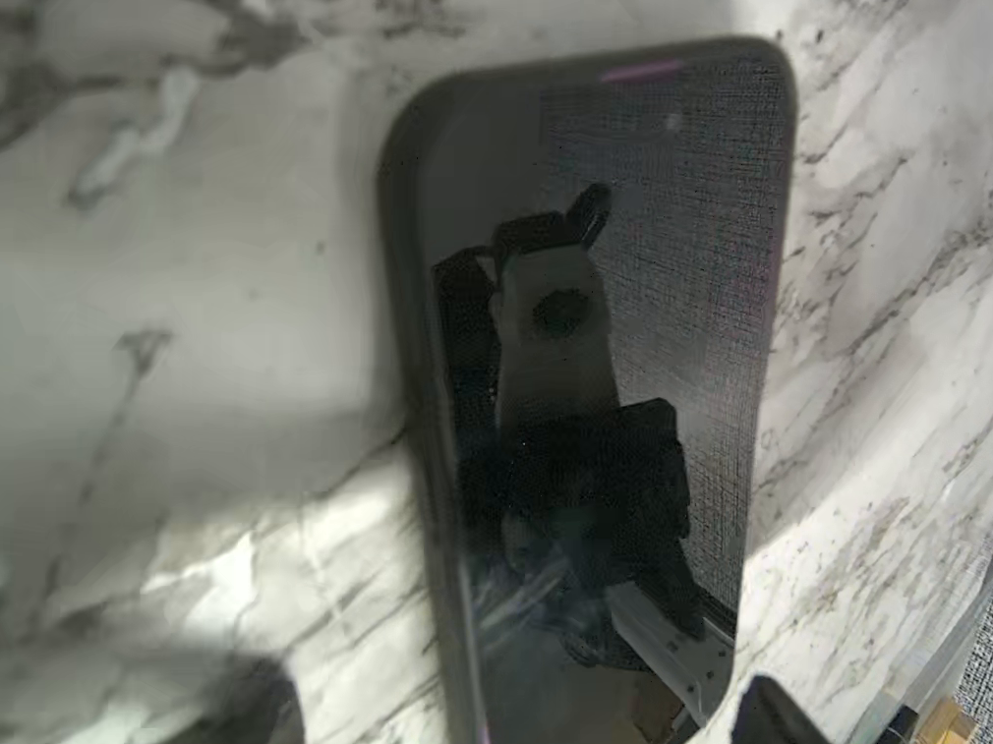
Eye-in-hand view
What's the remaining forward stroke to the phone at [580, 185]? 2.7 cm.
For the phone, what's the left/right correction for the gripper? 1.1 cm right.
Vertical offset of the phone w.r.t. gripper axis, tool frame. 6.5 cm up.
